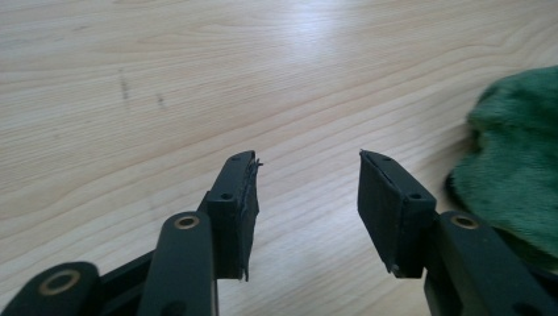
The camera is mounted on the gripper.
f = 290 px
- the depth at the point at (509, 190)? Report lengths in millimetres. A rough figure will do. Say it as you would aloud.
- One hundred forty-two millimetres.
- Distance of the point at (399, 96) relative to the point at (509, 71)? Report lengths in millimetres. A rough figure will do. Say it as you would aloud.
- One hundred nine millimetres.
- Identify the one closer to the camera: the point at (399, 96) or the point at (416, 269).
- The point at (416, 269).
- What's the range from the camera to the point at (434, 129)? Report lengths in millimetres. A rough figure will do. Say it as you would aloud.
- One hundred ninety-eight millimetres.
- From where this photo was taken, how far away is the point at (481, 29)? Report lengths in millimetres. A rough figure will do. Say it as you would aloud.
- Two hundred sixty-one millimetres.
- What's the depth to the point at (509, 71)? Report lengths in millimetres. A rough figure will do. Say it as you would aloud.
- Two hundred thirty-five millimetres.
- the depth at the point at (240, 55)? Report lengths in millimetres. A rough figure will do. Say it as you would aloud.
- Two hundred nineteen millimetres.
